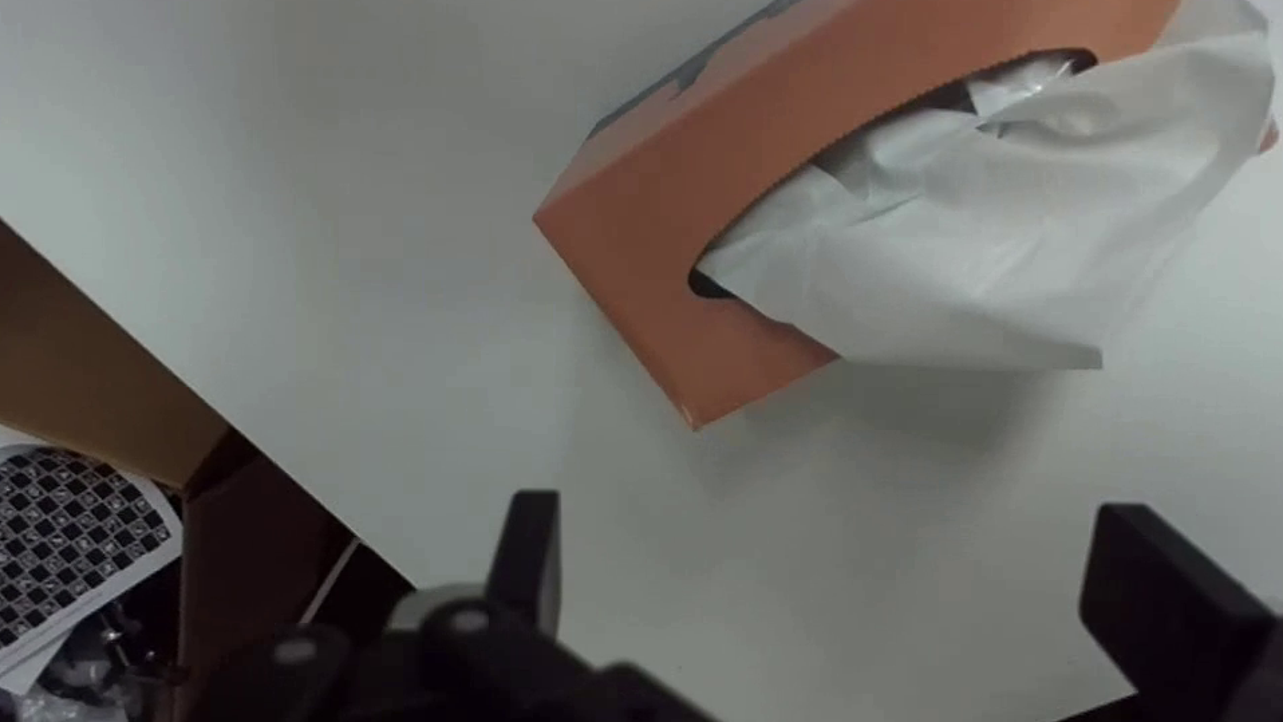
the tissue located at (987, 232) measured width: 158 mm
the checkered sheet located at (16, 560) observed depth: 1108 mm
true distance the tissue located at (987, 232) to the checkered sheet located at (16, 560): 1163 mm
